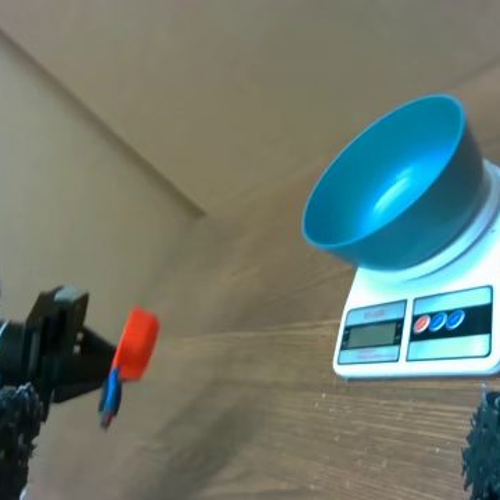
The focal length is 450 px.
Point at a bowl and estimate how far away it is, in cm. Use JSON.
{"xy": [399, 192], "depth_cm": 44.8}
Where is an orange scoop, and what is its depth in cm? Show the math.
Pixel: (140, 328)
Endpoints: (123, 380), (148, 313)
Apparent span = √((148 − 123)² + (380 − 313)²) = 72 px
Physical span ≈ 6.0 cm
Depth = focal length × physical span ÷ apparent span = 450 × 6.0 ÷ 72 = 37.5 cm
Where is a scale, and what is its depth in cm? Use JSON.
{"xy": [427, 313], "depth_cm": 35.5}
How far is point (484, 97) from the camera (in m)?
0.529
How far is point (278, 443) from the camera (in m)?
0.416
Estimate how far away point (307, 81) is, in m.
0.704
